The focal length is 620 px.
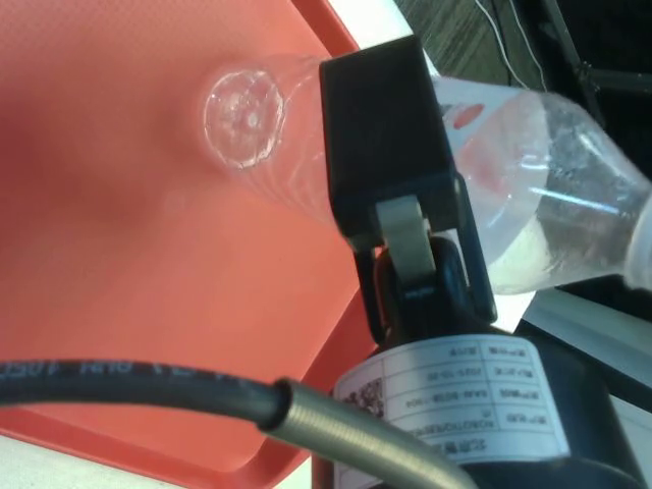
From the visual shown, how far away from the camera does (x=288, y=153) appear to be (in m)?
0.26

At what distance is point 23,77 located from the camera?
0.827 feet

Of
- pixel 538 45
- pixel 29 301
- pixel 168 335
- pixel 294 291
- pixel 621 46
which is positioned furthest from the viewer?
pixel 538 45

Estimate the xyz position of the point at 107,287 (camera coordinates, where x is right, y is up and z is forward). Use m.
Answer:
(-0.108, -0.016, 0.305)

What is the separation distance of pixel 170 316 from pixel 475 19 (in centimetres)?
153.6

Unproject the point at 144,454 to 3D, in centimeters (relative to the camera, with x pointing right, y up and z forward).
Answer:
(-10.2, -11.1, 34.7)

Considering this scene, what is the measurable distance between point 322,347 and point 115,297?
0.16 meters

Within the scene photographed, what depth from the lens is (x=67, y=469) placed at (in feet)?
1.06

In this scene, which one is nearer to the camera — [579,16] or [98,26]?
[98,26]

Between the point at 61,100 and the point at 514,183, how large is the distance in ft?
0.63

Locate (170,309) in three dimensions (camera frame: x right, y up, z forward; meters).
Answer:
(-0.085, -0.029, 0.334)

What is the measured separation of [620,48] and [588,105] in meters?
0.28

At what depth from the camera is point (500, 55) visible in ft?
5.79

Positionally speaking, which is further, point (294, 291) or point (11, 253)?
point (294, 291)

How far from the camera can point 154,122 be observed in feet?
0.97

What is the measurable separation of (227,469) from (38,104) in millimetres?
251

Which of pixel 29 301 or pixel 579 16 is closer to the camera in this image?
pixel 29 301

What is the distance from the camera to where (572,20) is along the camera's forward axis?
1.66 metres

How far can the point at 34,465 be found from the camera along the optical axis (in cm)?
30.9

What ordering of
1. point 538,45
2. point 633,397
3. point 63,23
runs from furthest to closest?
point 538,45, point 633,397, point 63,23

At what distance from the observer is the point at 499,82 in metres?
1.80

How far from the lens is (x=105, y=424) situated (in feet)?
1.08

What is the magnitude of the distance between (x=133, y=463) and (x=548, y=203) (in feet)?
0.86
